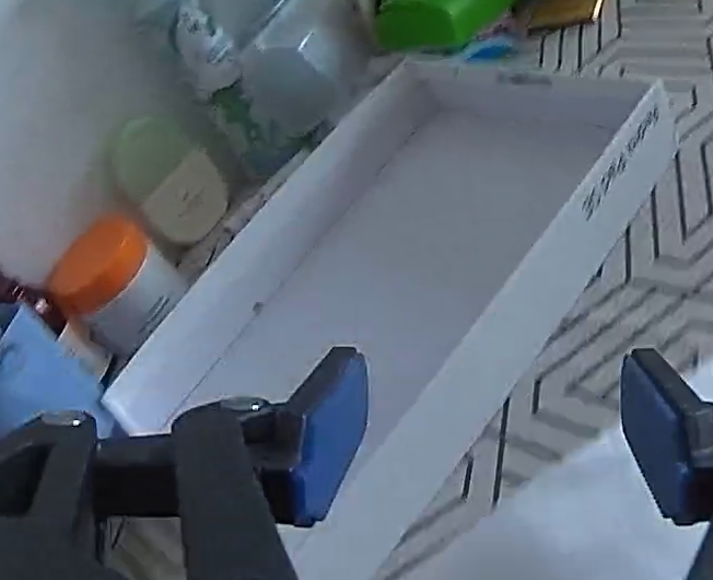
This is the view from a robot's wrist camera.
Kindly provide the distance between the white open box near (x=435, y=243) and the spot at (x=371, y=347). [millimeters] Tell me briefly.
They're about 68 millimetres apart.

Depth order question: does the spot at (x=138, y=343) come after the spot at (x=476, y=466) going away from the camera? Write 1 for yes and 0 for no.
1

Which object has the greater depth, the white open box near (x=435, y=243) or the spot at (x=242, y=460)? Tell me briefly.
The white open box near (x=435, y=243) is farther.

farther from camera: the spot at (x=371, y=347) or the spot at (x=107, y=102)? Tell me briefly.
The spot at (x=107, y=102) is the farther one.

